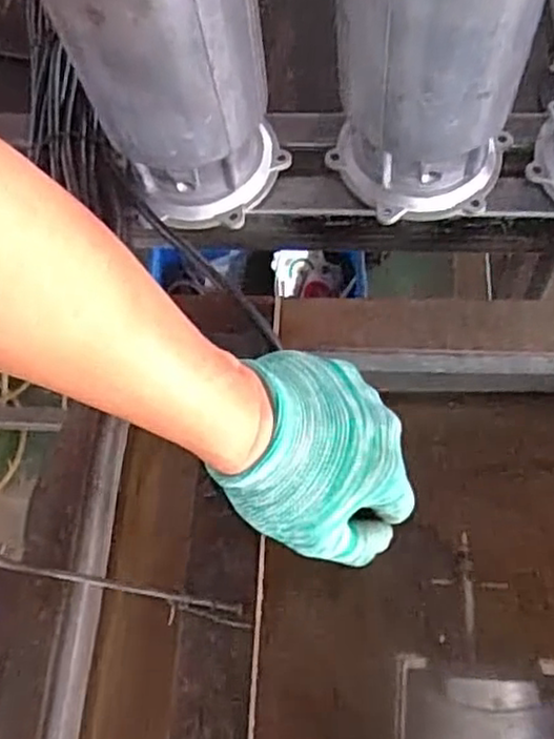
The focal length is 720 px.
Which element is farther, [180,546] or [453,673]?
[180,546]

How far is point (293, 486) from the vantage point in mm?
378

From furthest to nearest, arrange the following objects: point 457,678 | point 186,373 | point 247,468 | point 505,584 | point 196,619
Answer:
point 505,584
point 457,678
point 196,619
point 247,468
point 186,373

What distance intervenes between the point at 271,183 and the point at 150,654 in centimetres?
36.1

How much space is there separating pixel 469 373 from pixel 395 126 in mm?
182

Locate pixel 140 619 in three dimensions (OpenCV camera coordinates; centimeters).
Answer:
(-9.8, 17.8, 53.5)

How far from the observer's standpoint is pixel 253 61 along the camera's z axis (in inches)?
16.89

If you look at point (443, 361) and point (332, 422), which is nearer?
point (332, 422)

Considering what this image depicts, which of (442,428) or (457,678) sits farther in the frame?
(442,428)

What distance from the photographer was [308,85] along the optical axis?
674 mm

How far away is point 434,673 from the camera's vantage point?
501 mm

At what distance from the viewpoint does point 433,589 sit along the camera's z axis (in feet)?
1.803

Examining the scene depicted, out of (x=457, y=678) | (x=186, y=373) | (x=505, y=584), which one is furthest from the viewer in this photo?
(x=505, y=584)

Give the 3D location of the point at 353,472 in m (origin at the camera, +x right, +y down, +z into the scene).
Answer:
(0.041, 0.053, 0.382)

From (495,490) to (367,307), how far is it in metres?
0.179

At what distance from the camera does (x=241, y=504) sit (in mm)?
390

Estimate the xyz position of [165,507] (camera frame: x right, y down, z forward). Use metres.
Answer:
(-0.086, 0.104, 0.568)

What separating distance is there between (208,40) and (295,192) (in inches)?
7.01

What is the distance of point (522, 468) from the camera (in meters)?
0.551

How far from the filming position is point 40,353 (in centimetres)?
27.1

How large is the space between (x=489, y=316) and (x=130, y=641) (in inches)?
13.60

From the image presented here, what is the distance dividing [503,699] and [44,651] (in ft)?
0.949

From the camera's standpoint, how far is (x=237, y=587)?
448mm
